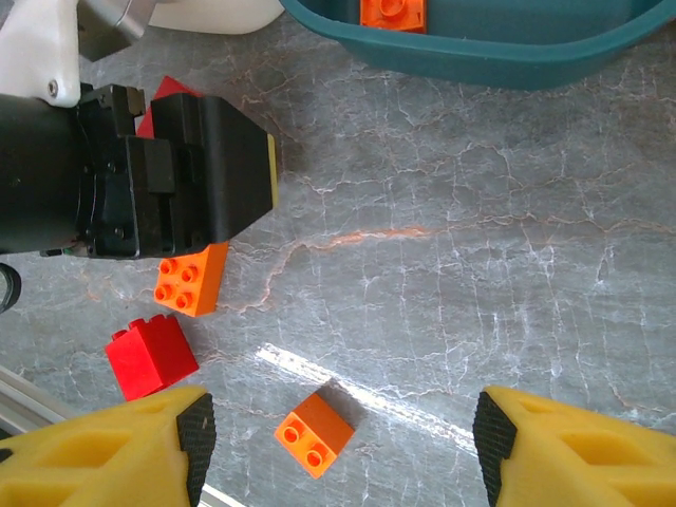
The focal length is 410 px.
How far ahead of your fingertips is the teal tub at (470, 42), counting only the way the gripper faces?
Roughly 88mm.

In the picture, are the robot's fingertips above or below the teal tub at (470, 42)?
Below.

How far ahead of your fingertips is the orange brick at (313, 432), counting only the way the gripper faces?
Roughly 75mm.

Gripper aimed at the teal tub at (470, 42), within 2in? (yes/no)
No.

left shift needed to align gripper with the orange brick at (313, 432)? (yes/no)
Yes.

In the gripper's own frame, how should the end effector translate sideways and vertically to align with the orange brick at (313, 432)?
15mm to the left / 98mm down.

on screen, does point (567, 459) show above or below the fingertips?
Below.

